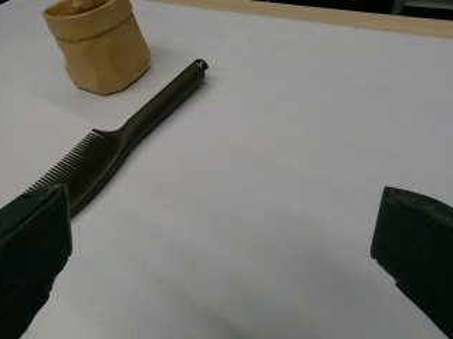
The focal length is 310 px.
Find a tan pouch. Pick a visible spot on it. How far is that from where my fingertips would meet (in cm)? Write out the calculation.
Where the fingertips would meet: at (214, 188), depth ≈ 11.2 cm
Tan pouch: at (101, 43), depth ≈ 26.9 cm
Forward = object depth - fingertip depth = 26.9 - 11.2 = 15.7 cm
Right of the fingertips ≈ -8.6 cm
Down from the fingertips ≈ -11.8 cm
Straight-line distance = √(forward² + right² + down²) = √(15.7² + (-8.6)² + (-11.8)²) = 21.4 cm
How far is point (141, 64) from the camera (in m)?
0.31
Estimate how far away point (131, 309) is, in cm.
15.8
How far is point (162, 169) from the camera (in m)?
0.23
